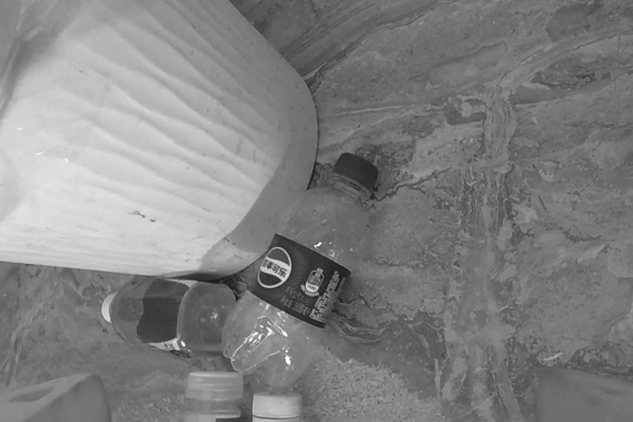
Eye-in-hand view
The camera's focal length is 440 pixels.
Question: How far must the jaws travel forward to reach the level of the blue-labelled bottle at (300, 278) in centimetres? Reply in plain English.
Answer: For the fingertips to be even with the blue-labelled bottle at (300, 278), the arm must advance 15.6 cm.

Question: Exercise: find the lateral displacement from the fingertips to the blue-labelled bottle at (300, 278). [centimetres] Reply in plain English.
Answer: In the left-right direction, the blue-labelled bottle at (300, 278) is displaced from the claw by 1.1 cm to the left.

